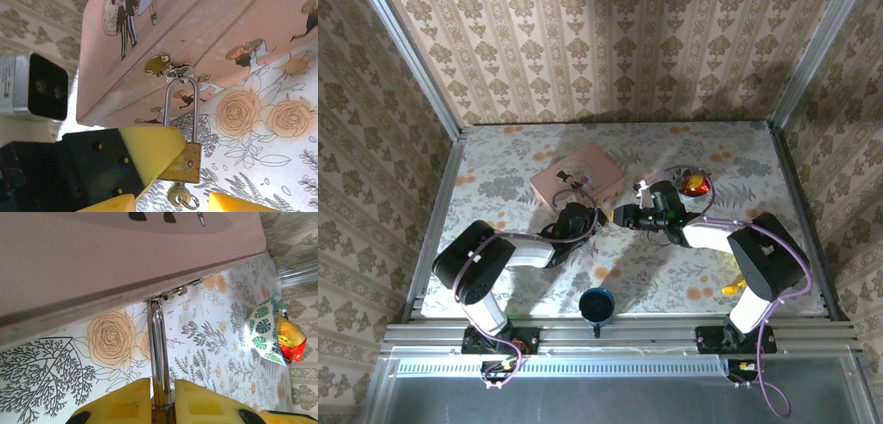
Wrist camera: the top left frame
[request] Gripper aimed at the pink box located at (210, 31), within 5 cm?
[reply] no
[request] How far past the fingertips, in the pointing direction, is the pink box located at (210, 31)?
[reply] 6.4 cm
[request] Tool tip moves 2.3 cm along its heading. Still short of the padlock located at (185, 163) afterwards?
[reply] yes
